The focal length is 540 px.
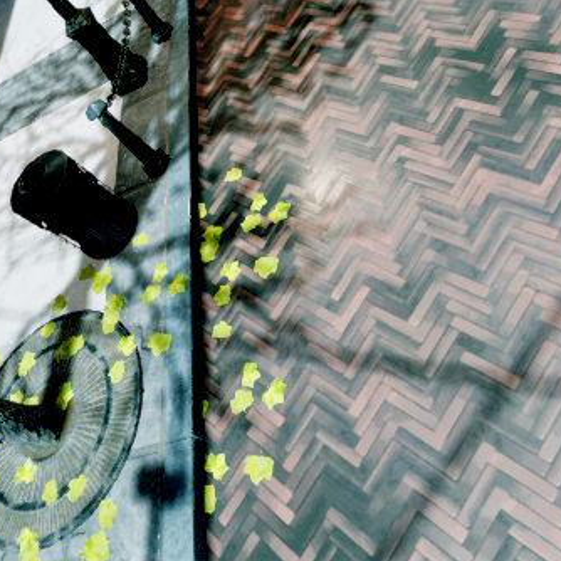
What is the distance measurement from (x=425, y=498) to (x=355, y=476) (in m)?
0.43

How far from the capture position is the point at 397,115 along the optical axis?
13.9ft

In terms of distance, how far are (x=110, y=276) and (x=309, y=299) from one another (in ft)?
6.30

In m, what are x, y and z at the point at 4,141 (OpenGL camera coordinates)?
(-3.48, 1.76, -6.90)

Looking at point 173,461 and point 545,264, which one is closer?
point 545,264

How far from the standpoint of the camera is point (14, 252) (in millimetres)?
5725

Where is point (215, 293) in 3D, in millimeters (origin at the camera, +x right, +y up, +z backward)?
(-514, -96, -4371)

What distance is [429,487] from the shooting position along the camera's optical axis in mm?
3020

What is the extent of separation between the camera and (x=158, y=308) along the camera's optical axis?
440cm

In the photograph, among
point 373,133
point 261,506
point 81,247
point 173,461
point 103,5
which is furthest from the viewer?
point 103,5

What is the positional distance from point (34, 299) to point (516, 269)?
4.27m

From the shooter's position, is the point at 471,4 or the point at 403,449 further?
the point at 471,4

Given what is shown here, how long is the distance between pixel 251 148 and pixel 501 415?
3.12 metres

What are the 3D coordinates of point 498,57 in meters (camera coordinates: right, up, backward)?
(1.67, 1.71, -4.01)

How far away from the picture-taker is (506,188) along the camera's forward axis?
3533 millimetres

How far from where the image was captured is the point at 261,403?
3.75 m

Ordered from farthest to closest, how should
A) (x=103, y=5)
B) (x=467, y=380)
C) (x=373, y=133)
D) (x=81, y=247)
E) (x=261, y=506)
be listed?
(x=103, y=5) > (x=81, y=247) > (x=373, y=133) > (x=261, y=506) > (x=467, y=380)

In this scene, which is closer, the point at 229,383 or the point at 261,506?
the point at 261,506

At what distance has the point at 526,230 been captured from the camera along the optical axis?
3.35 metres

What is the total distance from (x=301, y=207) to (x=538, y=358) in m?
2.11

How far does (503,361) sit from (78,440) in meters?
3.12

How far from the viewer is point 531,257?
3269mm

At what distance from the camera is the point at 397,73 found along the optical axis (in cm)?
444
